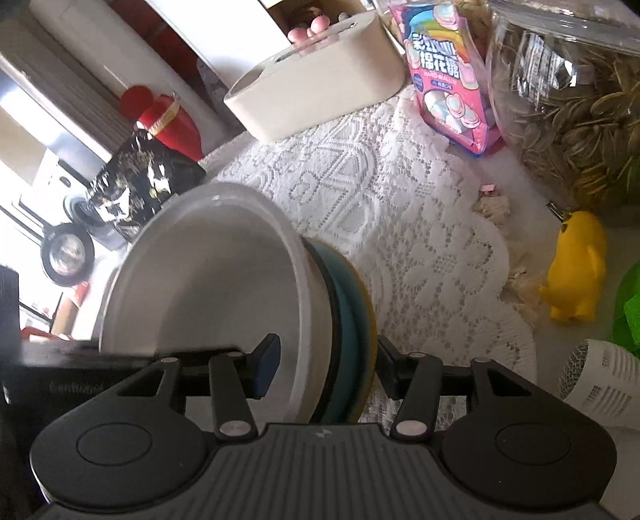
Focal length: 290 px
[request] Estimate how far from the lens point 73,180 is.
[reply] 136.3 cm.
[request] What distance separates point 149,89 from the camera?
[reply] 121.5 cm.
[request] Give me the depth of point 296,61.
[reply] 29.0 cm.
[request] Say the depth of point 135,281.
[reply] 13.7 cm.
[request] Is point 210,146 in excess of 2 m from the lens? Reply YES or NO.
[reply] NO.
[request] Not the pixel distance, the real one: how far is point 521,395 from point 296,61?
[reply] 37.1 cm.
